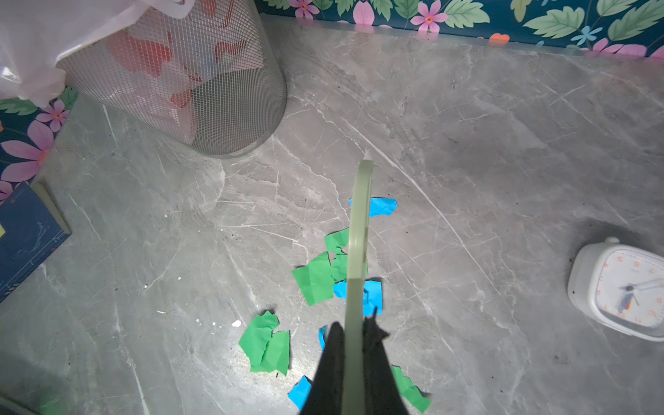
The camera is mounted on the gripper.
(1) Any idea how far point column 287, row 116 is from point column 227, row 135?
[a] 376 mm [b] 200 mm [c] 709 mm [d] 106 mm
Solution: [d] 106 mm
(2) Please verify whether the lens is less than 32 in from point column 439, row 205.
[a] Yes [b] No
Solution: [a] Yes
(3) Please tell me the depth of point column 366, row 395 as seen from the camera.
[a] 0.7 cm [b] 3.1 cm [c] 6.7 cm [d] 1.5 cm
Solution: [c] 6.7 cm
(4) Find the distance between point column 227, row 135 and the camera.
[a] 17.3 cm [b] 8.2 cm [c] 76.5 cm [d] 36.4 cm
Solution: [d] 36.4 cm
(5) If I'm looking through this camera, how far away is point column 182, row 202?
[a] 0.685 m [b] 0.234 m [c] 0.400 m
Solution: [c] 0.400 m
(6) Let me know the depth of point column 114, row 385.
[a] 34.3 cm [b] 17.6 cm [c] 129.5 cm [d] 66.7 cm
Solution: [a] 34.3 cm
